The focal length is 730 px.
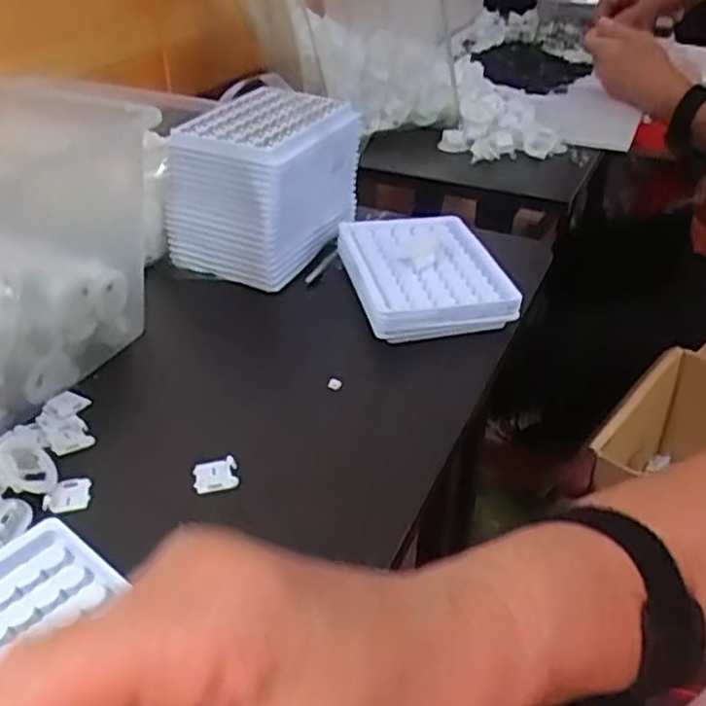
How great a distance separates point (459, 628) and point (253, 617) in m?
0.057

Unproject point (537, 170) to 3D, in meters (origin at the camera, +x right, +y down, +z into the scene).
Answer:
(0.192, -0.190, 0.761)

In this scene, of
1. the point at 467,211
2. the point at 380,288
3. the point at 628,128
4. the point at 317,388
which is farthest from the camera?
the point at 628,128

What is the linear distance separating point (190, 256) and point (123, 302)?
0.312 ft

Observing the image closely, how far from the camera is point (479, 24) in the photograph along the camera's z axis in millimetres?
1148

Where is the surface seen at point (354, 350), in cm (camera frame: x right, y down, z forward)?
(0.1, -0.2, 53.6)

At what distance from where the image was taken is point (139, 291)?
18.36 inches

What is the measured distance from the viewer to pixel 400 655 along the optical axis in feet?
0.542

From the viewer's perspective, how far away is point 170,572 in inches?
6.19

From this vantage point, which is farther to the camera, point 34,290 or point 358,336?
point 358,336

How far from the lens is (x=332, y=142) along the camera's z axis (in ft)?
1.636

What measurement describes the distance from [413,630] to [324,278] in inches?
15.52

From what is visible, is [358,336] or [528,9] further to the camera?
[528,9]

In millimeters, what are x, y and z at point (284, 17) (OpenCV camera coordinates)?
(-64, -312, 682)

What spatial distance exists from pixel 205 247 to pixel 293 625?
0.410 m

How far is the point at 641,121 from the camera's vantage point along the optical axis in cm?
97.5

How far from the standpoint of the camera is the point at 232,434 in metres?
0.584

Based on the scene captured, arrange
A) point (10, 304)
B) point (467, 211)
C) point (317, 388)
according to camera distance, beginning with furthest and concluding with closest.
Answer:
point (467, 211), point (317, 388), point (10, 304)

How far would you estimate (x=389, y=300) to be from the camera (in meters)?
0.470

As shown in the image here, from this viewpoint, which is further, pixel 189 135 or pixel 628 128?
pixel 628 128

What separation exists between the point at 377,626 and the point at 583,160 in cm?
69.9

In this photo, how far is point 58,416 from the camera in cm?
41.2

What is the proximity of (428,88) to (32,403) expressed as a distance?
1.625 feet
